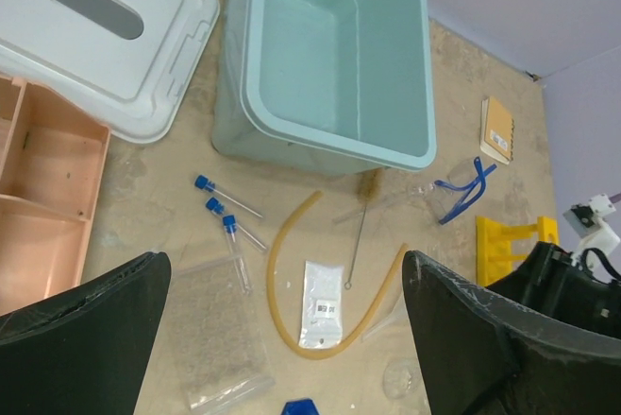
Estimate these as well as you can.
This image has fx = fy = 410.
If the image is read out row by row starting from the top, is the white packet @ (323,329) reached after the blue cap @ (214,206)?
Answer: Yes.
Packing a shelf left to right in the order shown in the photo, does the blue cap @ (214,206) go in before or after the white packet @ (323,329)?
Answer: Before.
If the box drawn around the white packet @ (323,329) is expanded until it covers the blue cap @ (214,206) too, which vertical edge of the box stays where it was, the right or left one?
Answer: Right.
